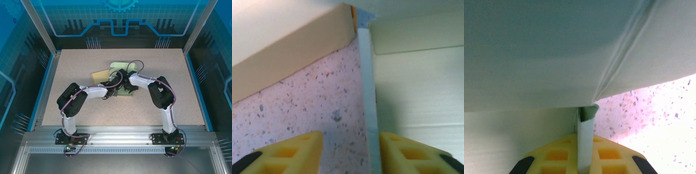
**gripper has to go left to reach the tan box at <286, 61>? Answer in JSON.**
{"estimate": true}

**Am I supposed to move up or down in my camera frame to point at the tan box at <286, 61>? Answer in JSON.**
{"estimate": "up"}

**In the approach direction, what's the distance between the fingertips and the tan box at <286, 61> in inches? Answer in JSON.**
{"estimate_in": 0.9}

